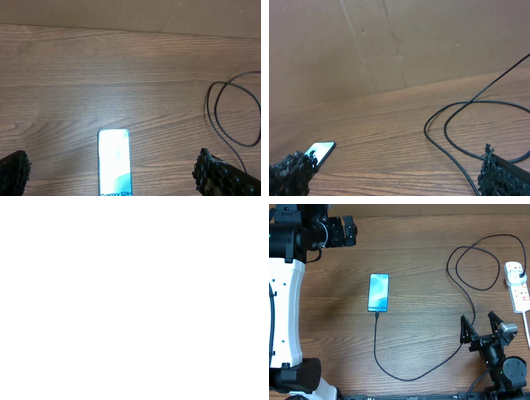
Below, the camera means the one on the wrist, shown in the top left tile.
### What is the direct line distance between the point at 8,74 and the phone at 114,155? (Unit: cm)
31.5 cm

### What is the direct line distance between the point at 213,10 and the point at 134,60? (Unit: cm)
25.3 cm

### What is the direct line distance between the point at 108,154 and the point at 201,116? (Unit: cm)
28.9 cm

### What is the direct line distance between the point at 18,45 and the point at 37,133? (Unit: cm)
22.6 cm

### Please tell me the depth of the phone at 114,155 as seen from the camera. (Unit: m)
0.413 m

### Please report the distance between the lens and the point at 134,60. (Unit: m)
0.507 m

